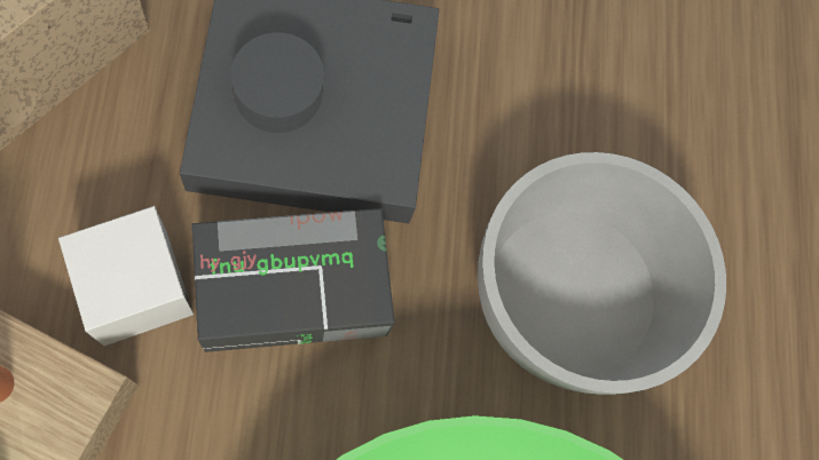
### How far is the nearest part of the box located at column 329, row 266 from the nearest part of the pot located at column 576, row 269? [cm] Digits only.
3.7

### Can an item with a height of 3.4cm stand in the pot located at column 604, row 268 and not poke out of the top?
Yes.

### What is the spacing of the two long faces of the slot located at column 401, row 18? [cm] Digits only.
0.4

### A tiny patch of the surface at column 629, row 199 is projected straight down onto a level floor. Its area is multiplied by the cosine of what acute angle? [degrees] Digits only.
80

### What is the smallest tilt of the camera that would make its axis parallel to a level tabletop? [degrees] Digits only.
73

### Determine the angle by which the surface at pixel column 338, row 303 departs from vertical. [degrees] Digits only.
90

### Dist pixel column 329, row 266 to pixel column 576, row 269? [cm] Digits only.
12.1

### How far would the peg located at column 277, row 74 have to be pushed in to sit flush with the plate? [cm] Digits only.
1.9

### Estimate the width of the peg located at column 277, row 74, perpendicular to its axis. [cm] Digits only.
4.1

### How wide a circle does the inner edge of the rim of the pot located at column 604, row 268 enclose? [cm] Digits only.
9.2

